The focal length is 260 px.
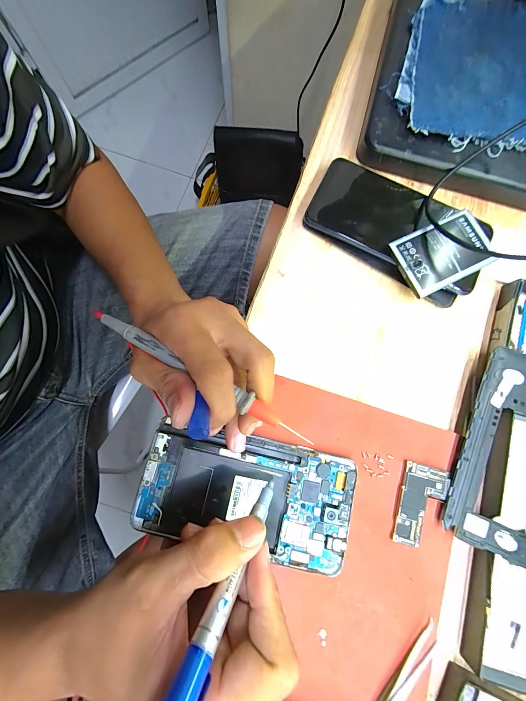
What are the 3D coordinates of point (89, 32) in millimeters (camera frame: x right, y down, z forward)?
(-659, -1207, 1000)

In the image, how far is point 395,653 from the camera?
17.9 cm

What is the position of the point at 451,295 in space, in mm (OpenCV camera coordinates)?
(161, -47, 226)

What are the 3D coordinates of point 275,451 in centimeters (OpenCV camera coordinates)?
(0.9, 7.4, 19.3)

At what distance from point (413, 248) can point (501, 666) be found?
0.308 metres

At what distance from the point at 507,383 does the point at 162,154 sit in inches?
65.26

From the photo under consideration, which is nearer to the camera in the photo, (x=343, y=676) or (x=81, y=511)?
(x=343, y=676)

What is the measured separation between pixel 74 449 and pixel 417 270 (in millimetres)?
483

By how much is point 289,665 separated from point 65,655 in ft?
0.353

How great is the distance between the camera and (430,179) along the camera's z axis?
0.243 metres

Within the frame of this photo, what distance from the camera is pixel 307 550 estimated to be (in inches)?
7.10

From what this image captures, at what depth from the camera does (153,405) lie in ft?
3.009

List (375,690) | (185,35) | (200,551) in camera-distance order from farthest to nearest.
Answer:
(185,35) → (375,690) → (200,551)

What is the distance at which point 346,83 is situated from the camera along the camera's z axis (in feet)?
0.861

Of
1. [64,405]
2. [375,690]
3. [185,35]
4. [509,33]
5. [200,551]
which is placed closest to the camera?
[200,551]

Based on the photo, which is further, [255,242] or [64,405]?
[64,405]

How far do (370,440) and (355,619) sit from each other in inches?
4.72

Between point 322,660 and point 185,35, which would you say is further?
point 185,35

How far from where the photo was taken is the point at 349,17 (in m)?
0.517

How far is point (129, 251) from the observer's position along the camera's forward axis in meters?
0.235

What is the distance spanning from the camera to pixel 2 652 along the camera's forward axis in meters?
0.140

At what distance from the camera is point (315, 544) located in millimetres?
181

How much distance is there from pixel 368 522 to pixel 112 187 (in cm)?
38.5
